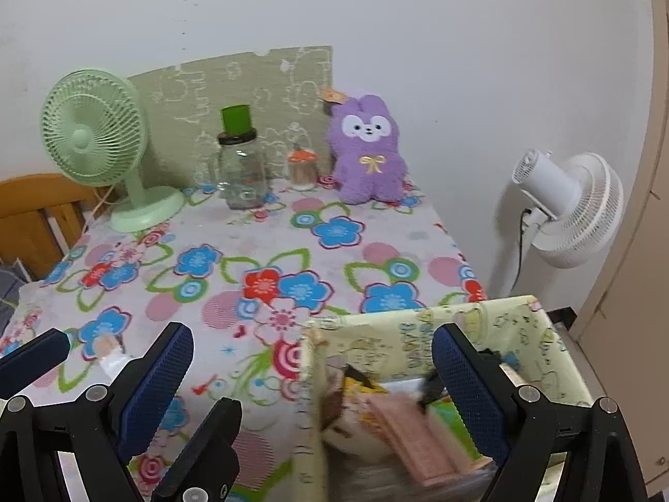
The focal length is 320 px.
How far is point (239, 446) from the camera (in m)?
0.228
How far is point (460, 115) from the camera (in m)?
0.621
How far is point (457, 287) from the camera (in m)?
0.373
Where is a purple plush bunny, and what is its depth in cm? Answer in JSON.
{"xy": [369, 151], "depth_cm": 54.4}
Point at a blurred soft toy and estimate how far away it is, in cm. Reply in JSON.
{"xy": [351, 402], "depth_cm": 19.1}
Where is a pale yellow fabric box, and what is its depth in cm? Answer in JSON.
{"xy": [418, 314], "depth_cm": 21.9}
